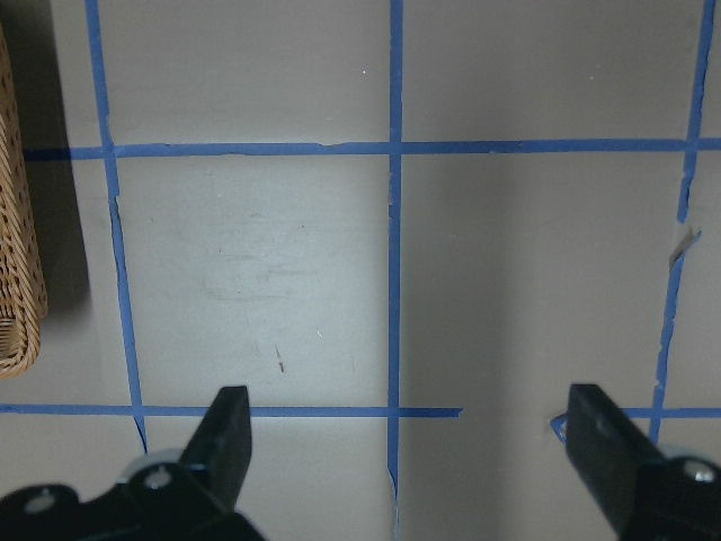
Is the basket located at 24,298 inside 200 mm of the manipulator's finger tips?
No.

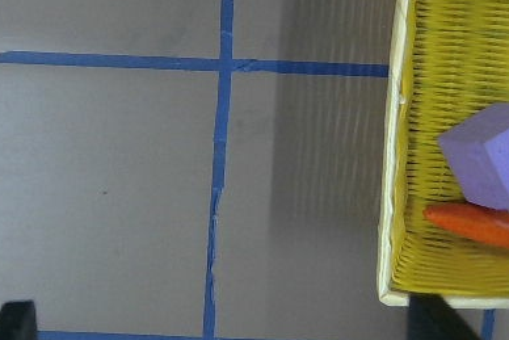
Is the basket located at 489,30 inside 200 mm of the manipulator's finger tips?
No.

